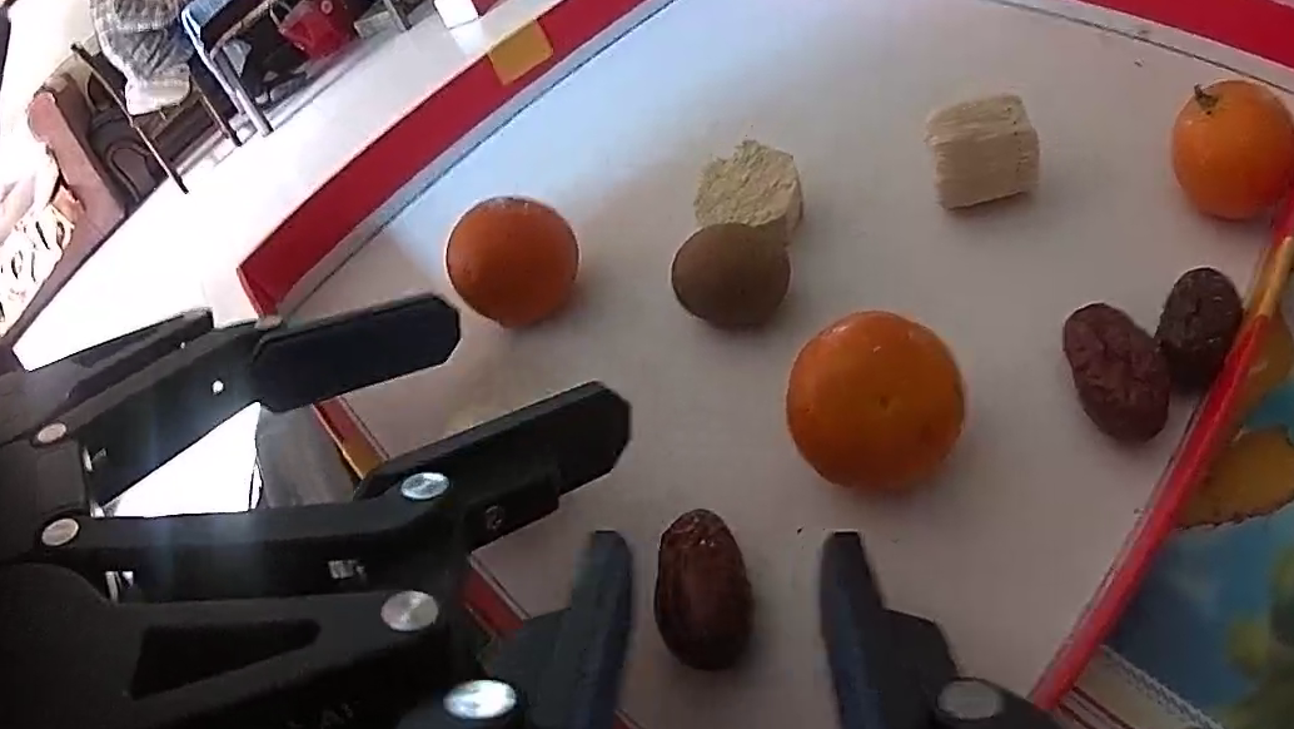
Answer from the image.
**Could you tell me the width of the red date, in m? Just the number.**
0.017

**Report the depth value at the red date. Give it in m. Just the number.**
0.124

